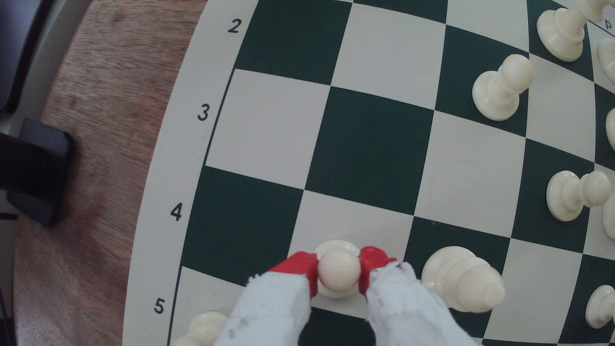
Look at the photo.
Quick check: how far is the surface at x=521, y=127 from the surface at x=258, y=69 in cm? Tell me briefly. Around 10.0 cm, point to point.
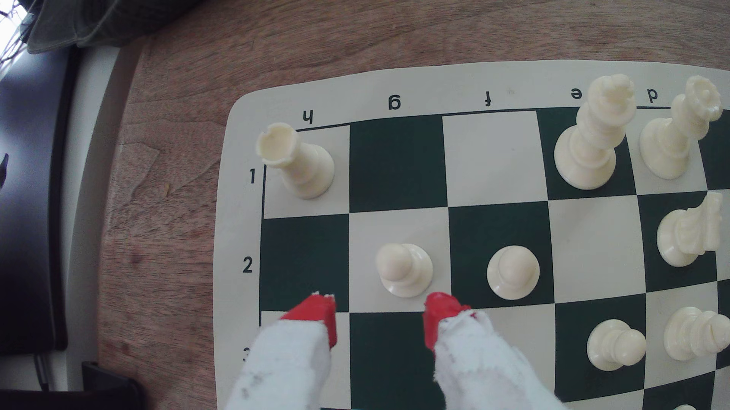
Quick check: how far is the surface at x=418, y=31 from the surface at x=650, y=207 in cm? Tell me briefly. Around 12.3 cm, point to point.
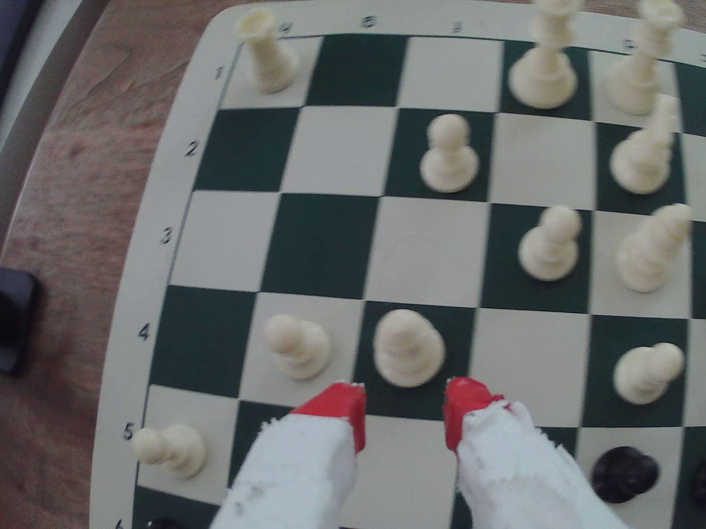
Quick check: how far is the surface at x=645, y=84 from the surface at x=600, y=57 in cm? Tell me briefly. Around 2.9 cm, point to point.
